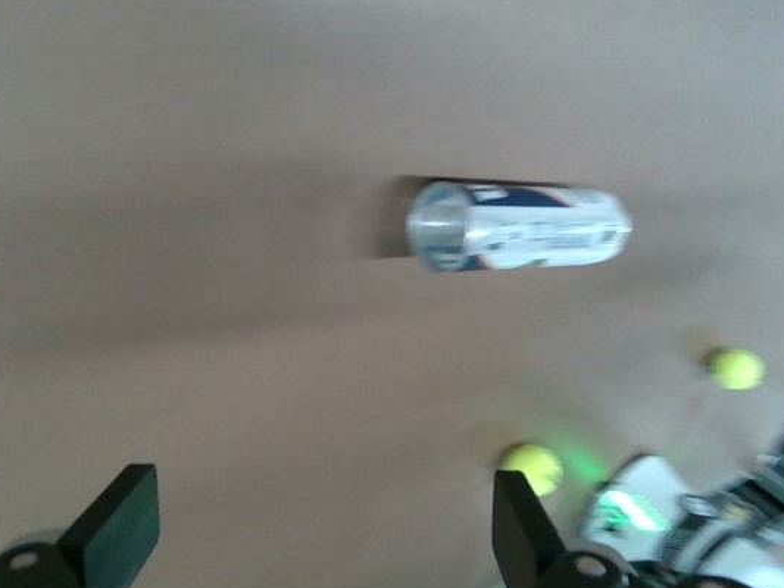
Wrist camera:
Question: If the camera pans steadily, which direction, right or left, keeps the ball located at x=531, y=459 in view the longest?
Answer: Right.

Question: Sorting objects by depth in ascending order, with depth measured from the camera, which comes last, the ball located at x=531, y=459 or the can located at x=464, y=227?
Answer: The ball.

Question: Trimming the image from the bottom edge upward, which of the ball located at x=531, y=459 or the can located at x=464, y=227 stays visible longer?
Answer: The can.

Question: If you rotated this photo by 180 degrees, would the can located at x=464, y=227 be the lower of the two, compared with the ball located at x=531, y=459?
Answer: Yes.

